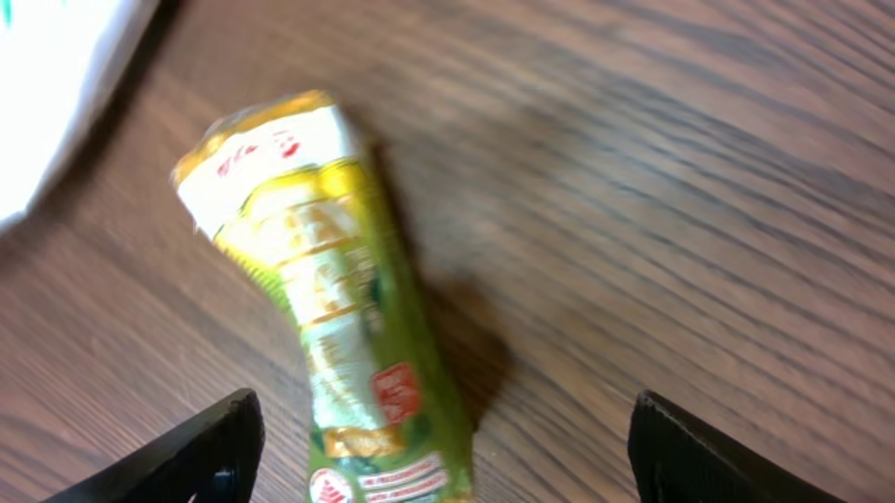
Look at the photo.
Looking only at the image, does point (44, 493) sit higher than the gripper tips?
no
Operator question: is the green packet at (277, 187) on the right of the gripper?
no
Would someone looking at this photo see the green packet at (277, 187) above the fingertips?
yes
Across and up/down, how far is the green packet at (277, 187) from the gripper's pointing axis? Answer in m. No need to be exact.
0.05 to the left, 0.03 up
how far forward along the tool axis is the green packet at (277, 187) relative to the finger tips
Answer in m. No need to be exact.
0.05
